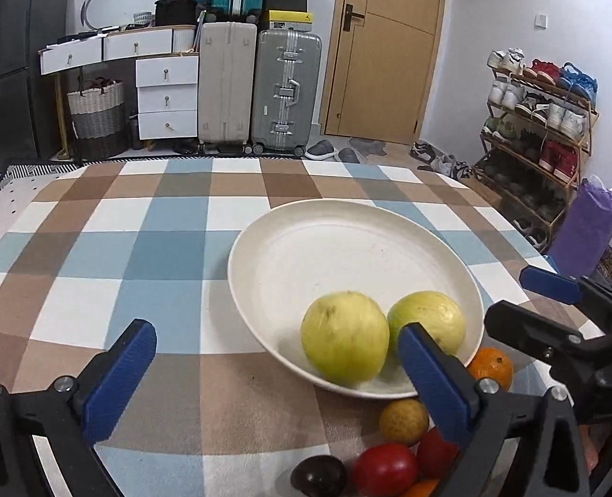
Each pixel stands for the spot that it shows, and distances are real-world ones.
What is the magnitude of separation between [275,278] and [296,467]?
138 mm

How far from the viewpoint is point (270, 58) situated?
1246 mm

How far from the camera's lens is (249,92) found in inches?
53.07

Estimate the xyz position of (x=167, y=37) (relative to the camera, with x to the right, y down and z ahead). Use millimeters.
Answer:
(-654, -1046, 1028)

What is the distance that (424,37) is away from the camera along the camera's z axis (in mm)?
1703

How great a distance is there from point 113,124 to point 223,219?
1495 mm

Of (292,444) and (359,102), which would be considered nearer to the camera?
(292,444)

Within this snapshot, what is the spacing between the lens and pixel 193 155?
1439mm

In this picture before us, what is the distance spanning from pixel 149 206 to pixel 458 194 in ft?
1.49

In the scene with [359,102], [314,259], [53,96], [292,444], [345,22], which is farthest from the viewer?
[359,102]

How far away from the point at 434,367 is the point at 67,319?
0.719ft

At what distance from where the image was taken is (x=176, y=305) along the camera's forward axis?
0.18 meters

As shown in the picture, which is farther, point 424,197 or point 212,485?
point 424,197

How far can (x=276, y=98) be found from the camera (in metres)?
1.38

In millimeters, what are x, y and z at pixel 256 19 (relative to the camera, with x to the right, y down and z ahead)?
(-224, -1194, 1152)

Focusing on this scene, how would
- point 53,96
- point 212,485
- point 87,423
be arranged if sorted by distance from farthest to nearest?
1. point 53,96
2. point 212,485
3. point 87,423

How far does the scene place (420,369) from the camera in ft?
0.30

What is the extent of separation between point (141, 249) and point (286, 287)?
0.421 ft

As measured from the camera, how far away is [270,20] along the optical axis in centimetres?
119.4

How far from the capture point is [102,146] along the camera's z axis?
1.24 m

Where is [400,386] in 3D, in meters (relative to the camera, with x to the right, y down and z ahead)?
(0.058, 0.083, 0.155)

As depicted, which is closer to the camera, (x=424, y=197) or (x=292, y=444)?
(x=292, y=444)

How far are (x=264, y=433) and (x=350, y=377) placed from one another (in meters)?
0.06
